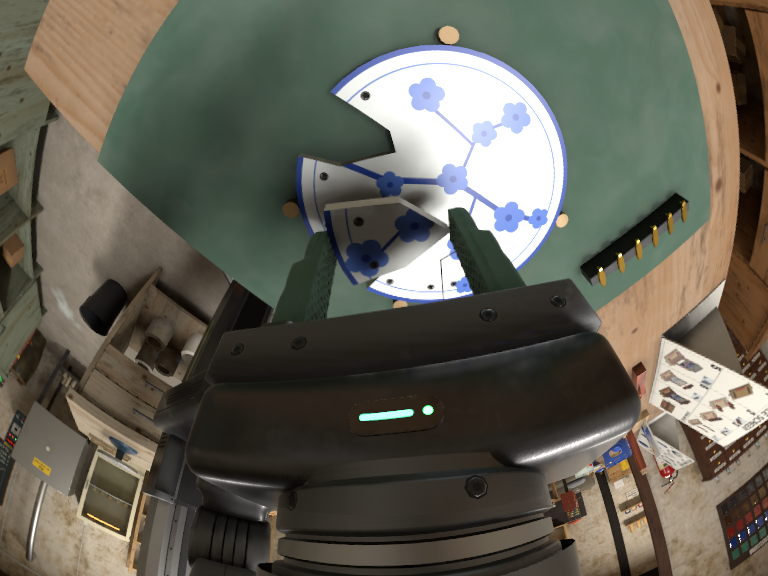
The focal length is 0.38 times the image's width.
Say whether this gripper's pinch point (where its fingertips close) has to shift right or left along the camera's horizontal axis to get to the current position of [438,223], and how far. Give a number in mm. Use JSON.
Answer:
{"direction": "right", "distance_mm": 26}

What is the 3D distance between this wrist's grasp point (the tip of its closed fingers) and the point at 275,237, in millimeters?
96

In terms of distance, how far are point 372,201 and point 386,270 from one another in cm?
4.2

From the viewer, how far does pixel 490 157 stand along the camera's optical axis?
0.16 meters

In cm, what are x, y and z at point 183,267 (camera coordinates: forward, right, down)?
(118.6, -98.1, -10.0)

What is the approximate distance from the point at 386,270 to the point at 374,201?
0.138ft

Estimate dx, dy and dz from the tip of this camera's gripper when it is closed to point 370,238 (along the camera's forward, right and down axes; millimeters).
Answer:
(-4, -11, 3)

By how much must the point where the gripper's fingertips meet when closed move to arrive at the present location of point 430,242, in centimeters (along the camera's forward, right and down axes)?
(-0.2, 2.2, 0.5)

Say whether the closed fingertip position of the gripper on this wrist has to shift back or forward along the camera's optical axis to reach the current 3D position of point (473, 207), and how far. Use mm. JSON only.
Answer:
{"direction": "forward", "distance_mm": 25}

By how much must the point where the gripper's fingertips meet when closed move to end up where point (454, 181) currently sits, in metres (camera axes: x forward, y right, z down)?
(0.013, 0.042, -0.038)

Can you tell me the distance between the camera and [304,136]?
0.16 meters

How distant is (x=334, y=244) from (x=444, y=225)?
6.2 centimetres

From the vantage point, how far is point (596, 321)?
0.198 ft

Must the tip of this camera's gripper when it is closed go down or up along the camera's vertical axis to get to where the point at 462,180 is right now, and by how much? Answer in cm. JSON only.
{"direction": "up", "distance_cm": 3.9}

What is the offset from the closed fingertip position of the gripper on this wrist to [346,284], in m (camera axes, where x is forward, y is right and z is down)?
(0.074, -0.034, 0.028)

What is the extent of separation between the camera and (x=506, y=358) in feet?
0.19

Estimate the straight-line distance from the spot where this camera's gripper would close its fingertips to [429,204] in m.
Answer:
0.04

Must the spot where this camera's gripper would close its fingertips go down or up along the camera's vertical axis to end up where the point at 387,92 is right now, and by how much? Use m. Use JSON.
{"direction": "up", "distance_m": 0.080}

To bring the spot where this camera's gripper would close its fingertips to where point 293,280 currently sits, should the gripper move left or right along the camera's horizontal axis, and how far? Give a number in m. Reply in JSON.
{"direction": "left", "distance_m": 0.043}

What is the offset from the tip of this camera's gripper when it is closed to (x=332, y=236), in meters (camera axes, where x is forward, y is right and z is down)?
(-0.006, -0.032, 0.002)
